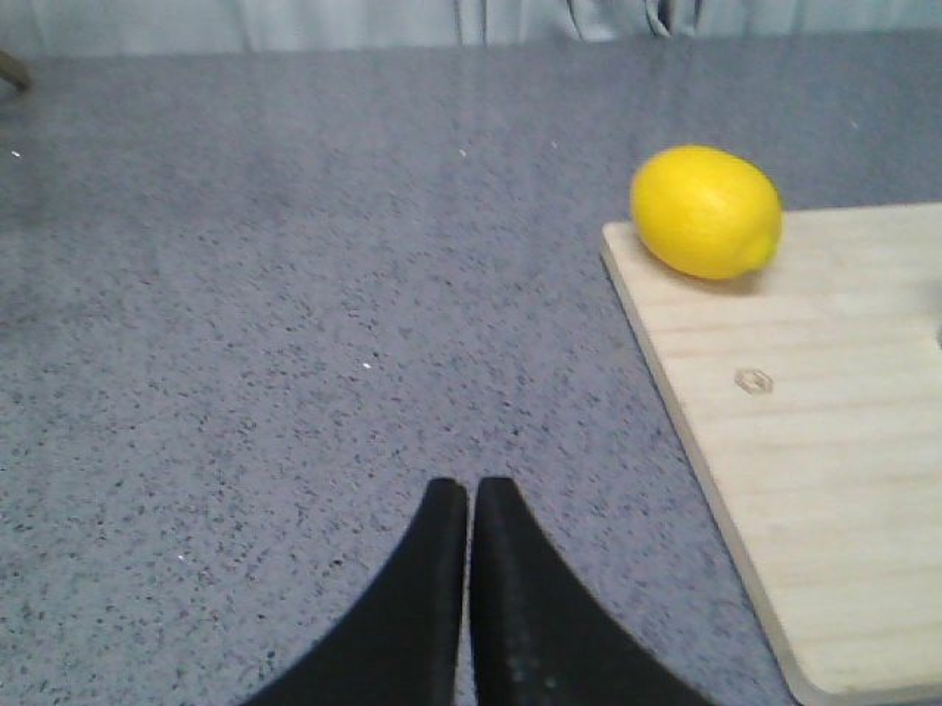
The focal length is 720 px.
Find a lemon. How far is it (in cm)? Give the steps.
Position in the image: (704, 206)
Endpoints: (630, 211), (780, 211)
Apparent span = 780 - 630 = 150 px
Real span ~ 7.7 cm
Depth = focal length * real span / apparent span = 720 * 7.7 / 150 = 37.0 cm
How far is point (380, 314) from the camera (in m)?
0.414
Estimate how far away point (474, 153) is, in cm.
55.6
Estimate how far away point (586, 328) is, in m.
0.406
